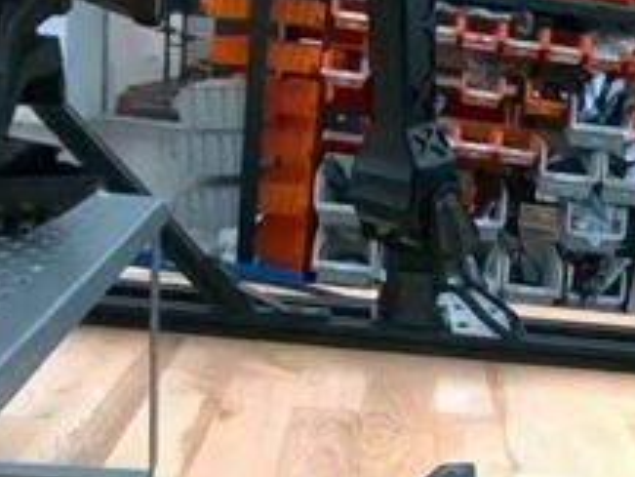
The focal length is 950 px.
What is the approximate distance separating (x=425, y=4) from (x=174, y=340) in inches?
12.51

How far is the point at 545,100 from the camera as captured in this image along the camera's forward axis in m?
2.275

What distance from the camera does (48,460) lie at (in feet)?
1.802

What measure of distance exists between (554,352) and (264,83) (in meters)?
2.089

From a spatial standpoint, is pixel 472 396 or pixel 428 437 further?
pixel 472 396

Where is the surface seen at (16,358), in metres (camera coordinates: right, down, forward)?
(-0.078, 0.032, 0.265)

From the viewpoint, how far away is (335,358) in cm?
74.4

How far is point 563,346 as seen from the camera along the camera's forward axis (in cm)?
75.6

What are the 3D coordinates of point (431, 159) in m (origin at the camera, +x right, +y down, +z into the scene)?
(0.090, -0.060, 0.737)

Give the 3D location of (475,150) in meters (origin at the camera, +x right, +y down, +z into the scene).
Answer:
(0.390, -0.212, 2.314)

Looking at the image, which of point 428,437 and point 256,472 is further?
point 428,437

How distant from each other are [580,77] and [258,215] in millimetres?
1036

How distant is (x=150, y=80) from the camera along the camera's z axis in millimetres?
4610

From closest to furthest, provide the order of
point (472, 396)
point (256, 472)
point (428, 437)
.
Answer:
point (256, 472) → point (428, 437) → point (472, 396)

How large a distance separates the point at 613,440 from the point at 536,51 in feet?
5.783

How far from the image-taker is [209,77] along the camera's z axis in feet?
9.854

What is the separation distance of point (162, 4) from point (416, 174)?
0.944 feet

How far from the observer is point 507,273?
2.400 metres

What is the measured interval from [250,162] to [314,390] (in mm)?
2182

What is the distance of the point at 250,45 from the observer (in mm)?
2752

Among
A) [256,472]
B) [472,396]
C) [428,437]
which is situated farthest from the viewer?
[472,396]

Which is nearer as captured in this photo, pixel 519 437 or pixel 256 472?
pixel 256 472

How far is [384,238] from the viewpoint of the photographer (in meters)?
0.772
